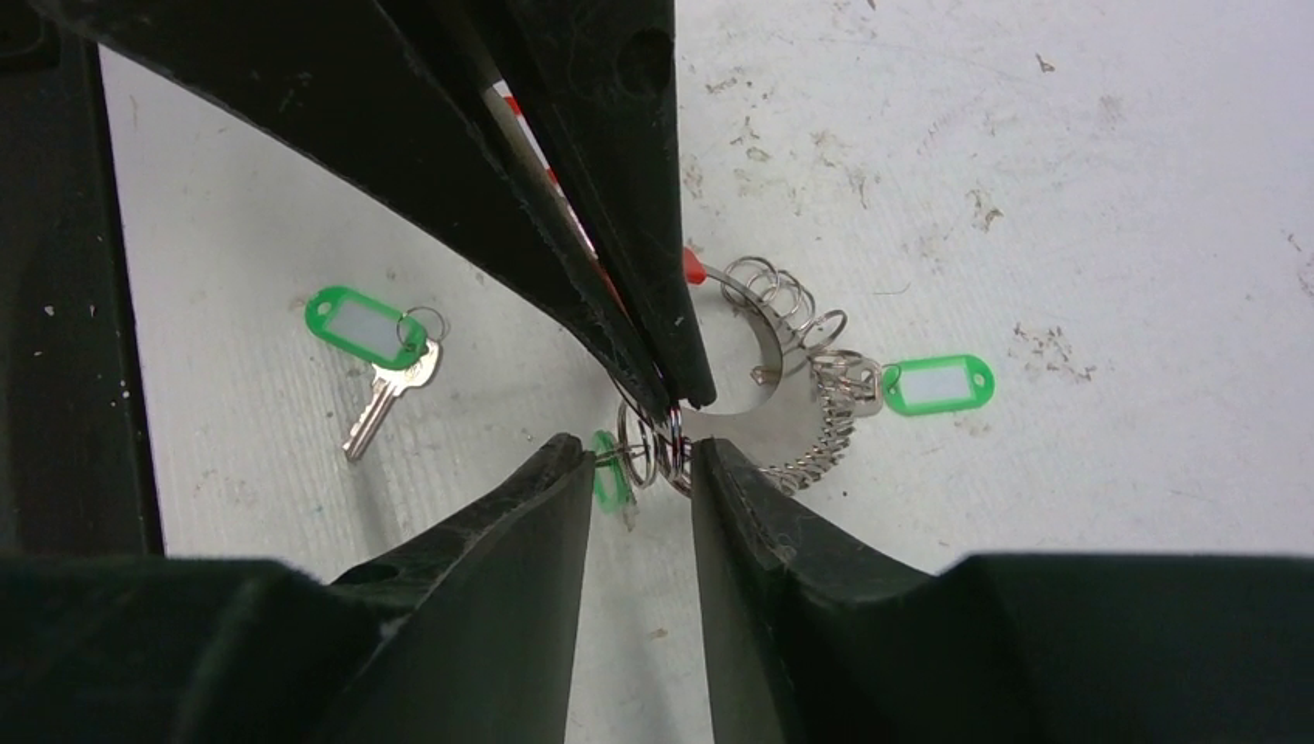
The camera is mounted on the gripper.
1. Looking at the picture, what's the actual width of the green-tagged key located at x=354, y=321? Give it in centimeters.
2.2 centimeters.
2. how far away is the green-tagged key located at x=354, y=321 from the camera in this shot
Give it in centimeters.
25.7 centimeters.
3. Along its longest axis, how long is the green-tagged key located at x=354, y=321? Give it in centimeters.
5.0 centimeters.
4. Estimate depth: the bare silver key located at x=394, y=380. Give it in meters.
0.254 meters.
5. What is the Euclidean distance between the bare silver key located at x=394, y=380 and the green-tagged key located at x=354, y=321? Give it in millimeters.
29 millimeters.
